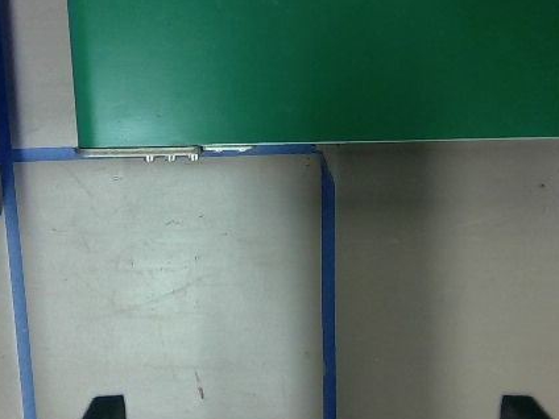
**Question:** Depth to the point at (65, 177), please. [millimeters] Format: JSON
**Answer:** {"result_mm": 456}

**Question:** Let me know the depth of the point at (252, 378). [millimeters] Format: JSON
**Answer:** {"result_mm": 490}

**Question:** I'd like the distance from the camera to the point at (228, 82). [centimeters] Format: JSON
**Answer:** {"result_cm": 37.6}

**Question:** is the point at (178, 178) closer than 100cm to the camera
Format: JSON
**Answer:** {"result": true}

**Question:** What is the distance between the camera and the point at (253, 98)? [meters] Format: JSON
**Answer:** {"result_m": 0.377}

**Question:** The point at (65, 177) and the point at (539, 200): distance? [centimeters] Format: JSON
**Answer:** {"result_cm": 35.7}

